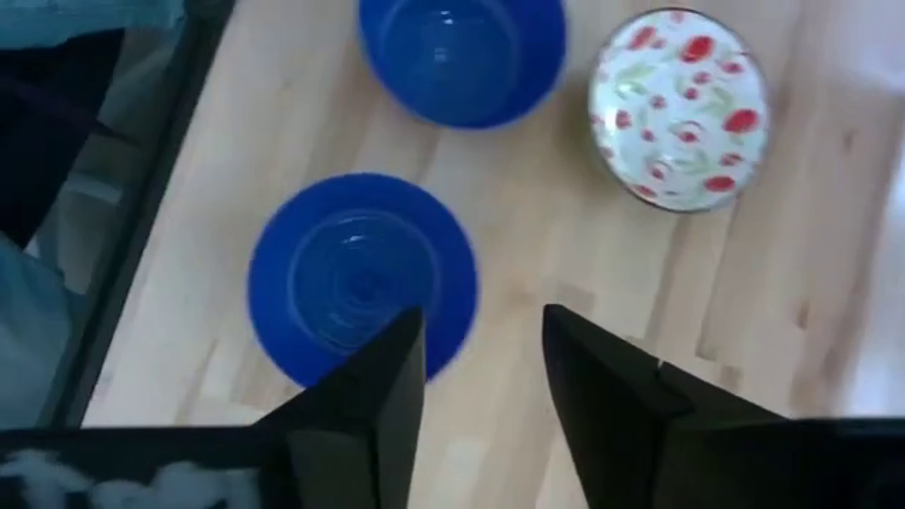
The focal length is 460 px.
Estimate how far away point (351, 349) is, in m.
0.28
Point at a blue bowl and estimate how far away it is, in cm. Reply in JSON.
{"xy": [467, 55], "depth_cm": 29.6}
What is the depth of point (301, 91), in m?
0.28
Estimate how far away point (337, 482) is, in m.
0.05
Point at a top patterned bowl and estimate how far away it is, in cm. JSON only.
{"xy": [676, 98], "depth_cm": 30.9}
